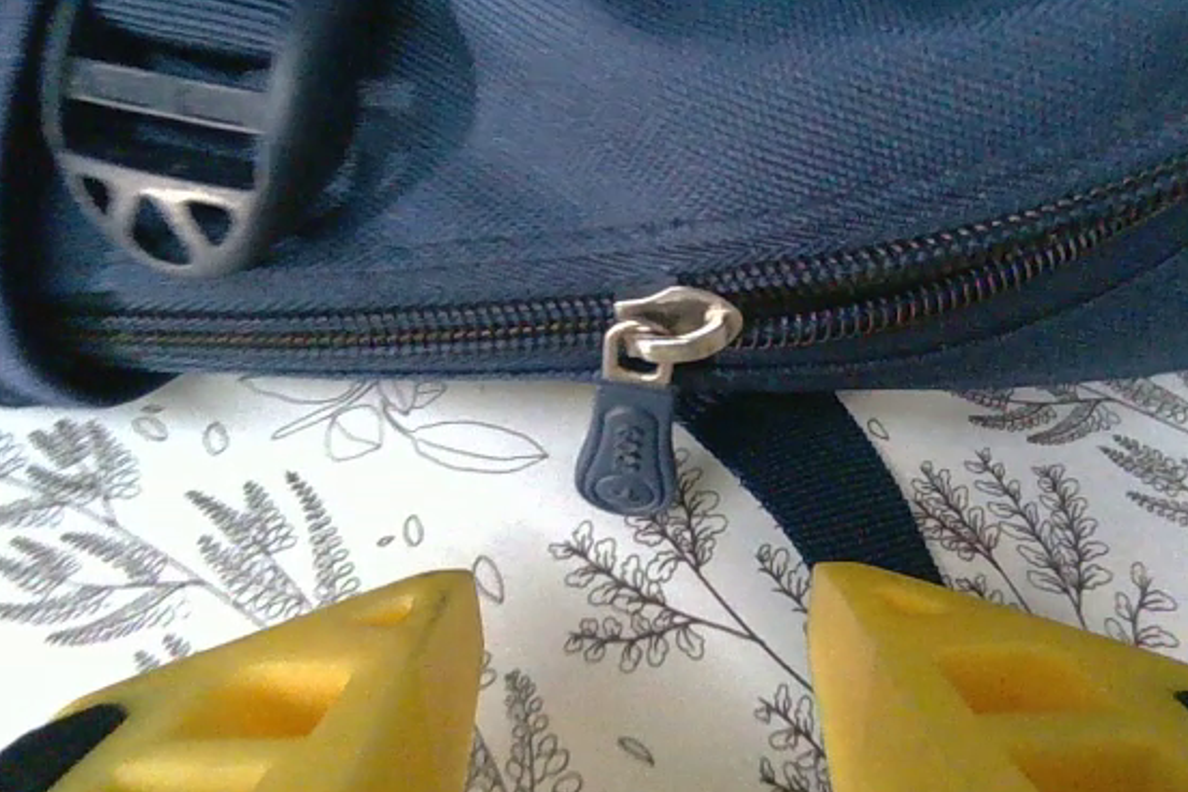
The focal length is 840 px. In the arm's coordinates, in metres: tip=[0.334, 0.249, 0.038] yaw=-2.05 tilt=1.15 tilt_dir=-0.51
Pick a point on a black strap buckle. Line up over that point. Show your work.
Black strap buckle: pixel (179, 115)
Spot straight below the gripper: (636, 666)
Gap right in the image ≈ -0.050 m
Gap up in the image ≈ 0.036 m
Image right, in the arm's axes = (cos(yaw), sin(yaw)) = (cos(-2.05), sin(-2.05)) = (-0.461, -0.887)
Image up, in the arm's axes = (-sin(yaw), cos(yaw)) = (0.887, -0.461)
Move = gap right × image right + gap up × image up = -0.050 × (-0.461, -0.887) + 0.036 × (0.887, -0.461) = (0.055, 0.028) m
Goal = tip + move = (0.334, 0.249) + (0.055, 0.028) = (0.389, 0.277) m
Distance to move = √(0.055² + 0.028²) = 0.062 m
Lined up before the move (within 0.02 m)? 0.062 ≥ 0.02, so no
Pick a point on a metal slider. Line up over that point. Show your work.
Metal slider: pixel (670, 323)
Spot straight below the gripper: (636, 666)
Gap right in the image ≈ 0.002 m
Gap up in the image ≈ 0.022 m
Image right, in the arm's axes = (cos(yaw), sin(yaw)) = (cos(-2.05), sin(-2.05)) = (-0.461, -0.887)
Image up, in the arm's axes = (-sin(yaw), cos(yaw)) = (0.887, -0.461)
Move = gap right × image right + gap up × image up = 0.002 × (-0.461, -0.887) + 0.022 × (0.887, -0.461) = (0.019, -0.012) m
Goal = tip + move = (0.334, 0.249) + (0.019, -0.012) = (0.353, 0.237) m
Distance to move = √(0.019² + (-0.012)²) = 0.022 m
Lined up before the move (within 0.02 m)? 0.022 ≥ 0.02, so no
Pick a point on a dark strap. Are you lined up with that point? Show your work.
Dark strap: pixel (801, 483)
Spot straight below the gripper: (636, 666)
Gap right in the image ≈ 0.023 m
Gap up in the image ≈ 0.022 m
Image right, in the arm's axes = (cos(yaw), sin(yaw)) = (cos(-2.05), sin(-2.05)) = (-0.461, -0.887)
Image up, in the arm's axes = (-sin(yaw), cos(yaw)) = (0.887, -0.461)
Move = gap right × image right + gap up × image up = 0.023 × (-0.461, -0.887) + 0.022 × (0.887, -0.461) = (0.009, -0.031) m
Goal = tip + move = (0.334, 0.249) + (0.009, -0.031) = (0.343, 0.218) m
Distance to move = √(0.009² + (-0.031)²) = 0.032 m
Lined up (within 0.02 m)? 0.032 ≥ 0.02, so no
